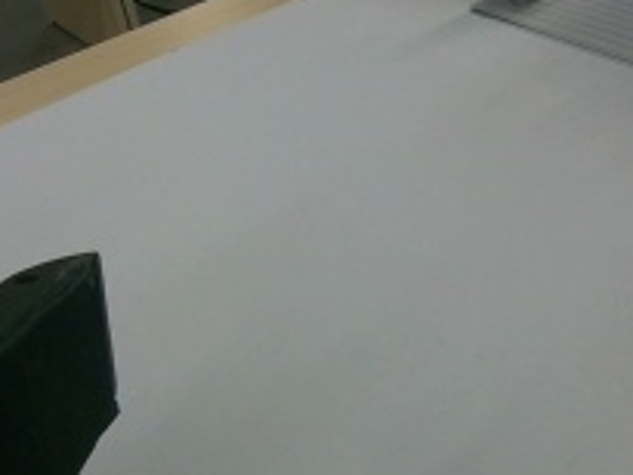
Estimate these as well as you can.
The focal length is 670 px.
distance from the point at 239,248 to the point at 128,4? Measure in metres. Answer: about 1.632 m
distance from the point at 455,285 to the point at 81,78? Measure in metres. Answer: about 0.316 m
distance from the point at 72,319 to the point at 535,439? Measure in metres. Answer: about 0.177 m
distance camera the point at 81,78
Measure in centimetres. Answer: about 46.3 cm
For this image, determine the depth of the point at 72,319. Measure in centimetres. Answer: about 8.3 cm
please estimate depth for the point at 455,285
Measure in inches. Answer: about 10.6 in
